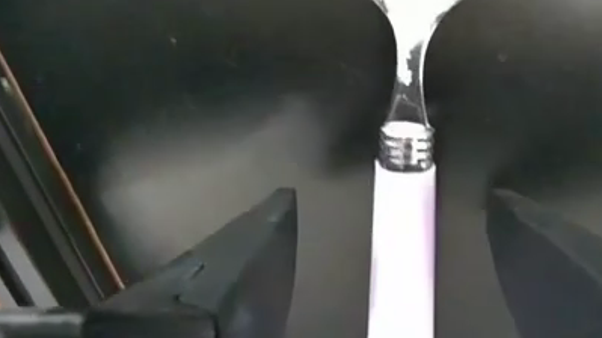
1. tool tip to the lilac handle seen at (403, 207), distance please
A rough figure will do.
0.01 m.
